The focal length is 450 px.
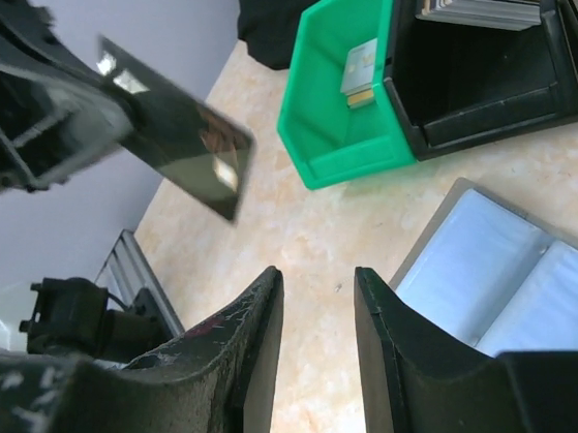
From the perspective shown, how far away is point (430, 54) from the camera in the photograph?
0.355 meters

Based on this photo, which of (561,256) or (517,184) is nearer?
(561,256)

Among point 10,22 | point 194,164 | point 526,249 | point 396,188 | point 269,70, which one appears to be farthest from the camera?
point 269,70

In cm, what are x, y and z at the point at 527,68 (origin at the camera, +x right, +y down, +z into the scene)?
(17.9, -11.1, 31.7)

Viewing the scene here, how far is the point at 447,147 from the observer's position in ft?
1.025

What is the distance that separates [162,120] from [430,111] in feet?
0.722

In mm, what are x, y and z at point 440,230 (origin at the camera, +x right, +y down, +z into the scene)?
(108, 10, 308)

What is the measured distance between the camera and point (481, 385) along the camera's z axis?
4.0 centimetres

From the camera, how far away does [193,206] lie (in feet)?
2.221

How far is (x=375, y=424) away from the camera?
95 millimetres

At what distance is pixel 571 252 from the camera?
0.803ft

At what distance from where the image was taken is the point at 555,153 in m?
0.283

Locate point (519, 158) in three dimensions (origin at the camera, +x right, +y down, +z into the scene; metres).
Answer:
(0.163, -0.041, 0.301)

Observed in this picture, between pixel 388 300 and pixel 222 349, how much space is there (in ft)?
0.148

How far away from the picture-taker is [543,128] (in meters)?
0.270

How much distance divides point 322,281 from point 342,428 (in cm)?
12.6

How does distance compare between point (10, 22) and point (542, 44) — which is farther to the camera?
point (542, 44)

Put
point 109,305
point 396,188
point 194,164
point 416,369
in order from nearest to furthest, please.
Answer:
1. point 416,369
2. point 194,164
3. point 396,188
4. point 109,305

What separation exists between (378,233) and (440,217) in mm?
61

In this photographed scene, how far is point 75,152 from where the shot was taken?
0.238 metres

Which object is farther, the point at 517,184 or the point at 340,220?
the point at 340,220

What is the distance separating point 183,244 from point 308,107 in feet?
1.014

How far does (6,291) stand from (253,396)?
52.0cm
